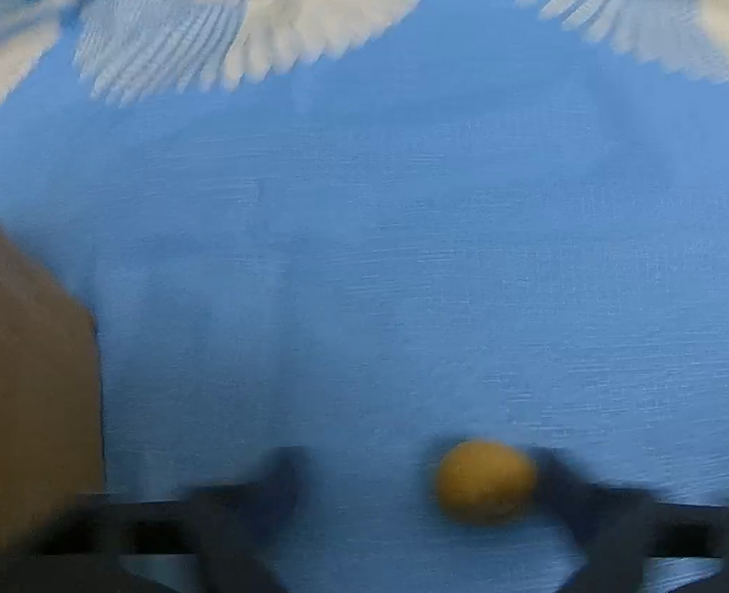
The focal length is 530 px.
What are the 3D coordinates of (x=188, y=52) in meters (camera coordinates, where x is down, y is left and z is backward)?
(-0.141, 0.104, -0.270)

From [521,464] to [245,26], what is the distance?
271mm

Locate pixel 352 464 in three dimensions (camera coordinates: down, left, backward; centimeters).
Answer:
(5.1, 0.4, -15.6)

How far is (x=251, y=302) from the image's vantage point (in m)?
0.187

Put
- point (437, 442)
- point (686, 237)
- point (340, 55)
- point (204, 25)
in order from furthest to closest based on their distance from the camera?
point (204, 25) → point (340, 55) → point (686, 237) → point (437, 442)

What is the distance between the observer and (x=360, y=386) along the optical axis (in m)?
0.168

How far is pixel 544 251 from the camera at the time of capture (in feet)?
0.605

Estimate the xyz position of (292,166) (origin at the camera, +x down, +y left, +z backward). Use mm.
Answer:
(-55, 31, -216)

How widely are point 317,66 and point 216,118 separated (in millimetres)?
57

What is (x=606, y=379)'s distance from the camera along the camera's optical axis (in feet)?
0.520

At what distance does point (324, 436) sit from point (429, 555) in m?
0.049

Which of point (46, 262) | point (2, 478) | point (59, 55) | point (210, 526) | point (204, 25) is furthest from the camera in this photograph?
point (59, 55)

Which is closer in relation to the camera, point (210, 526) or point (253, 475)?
point (210, 526)

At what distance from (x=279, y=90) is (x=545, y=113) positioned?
126 millimetres

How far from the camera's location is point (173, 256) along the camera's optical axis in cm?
20.3

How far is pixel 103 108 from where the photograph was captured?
0.851 feet

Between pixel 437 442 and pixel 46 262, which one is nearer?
pixel 437 442

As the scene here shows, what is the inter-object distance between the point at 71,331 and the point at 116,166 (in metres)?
0.099

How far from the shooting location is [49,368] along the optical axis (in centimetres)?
15.0

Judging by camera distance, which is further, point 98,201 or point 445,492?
point 98,201

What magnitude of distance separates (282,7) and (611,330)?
0.253 m

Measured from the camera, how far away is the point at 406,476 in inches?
6.00

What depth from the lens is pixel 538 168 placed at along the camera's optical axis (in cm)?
20.3
